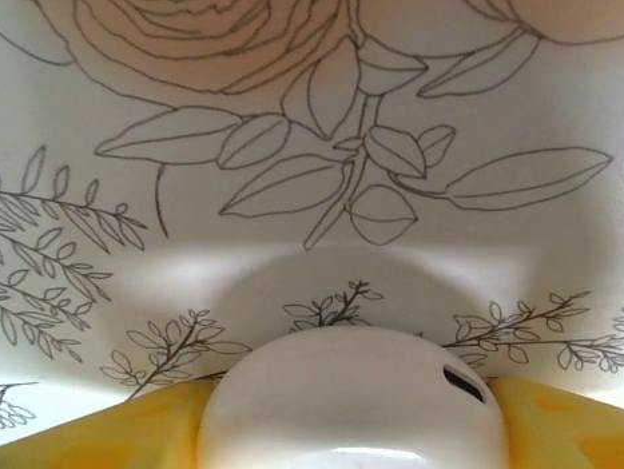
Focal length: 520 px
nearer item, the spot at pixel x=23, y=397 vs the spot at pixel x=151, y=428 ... spot at pixel x=151, y=428
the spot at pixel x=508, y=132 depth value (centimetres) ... 6.1
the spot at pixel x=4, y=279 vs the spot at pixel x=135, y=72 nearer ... spot at pixel x=135, y=72
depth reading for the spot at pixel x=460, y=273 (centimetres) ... 7.5
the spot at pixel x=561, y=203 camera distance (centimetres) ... 6.6
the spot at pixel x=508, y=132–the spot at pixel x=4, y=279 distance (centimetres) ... 7.7
